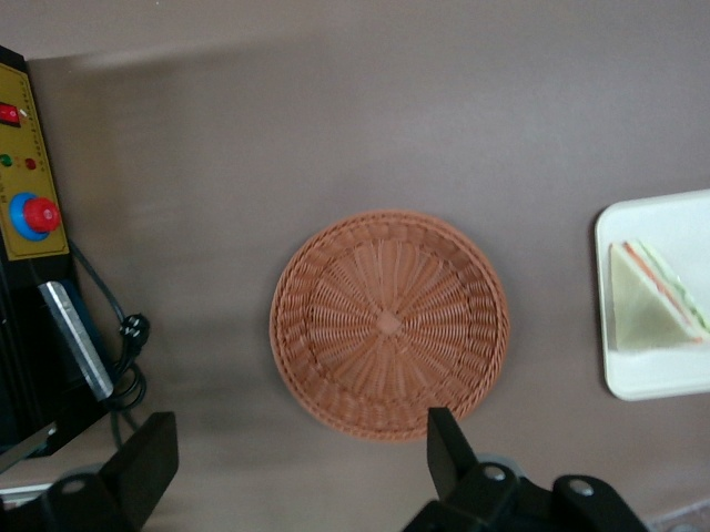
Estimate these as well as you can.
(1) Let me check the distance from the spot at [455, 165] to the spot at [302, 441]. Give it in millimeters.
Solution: 435
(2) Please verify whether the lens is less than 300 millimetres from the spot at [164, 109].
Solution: No
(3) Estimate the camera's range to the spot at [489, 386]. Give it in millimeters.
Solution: 533
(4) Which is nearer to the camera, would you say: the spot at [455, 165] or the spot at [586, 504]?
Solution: spot at [586, 504]
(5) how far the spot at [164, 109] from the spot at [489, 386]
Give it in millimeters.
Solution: 546
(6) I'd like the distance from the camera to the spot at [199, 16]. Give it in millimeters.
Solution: 540
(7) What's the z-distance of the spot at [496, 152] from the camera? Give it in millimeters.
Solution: 549
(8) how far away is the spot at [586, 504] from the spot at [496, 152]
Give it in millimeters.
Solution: 517
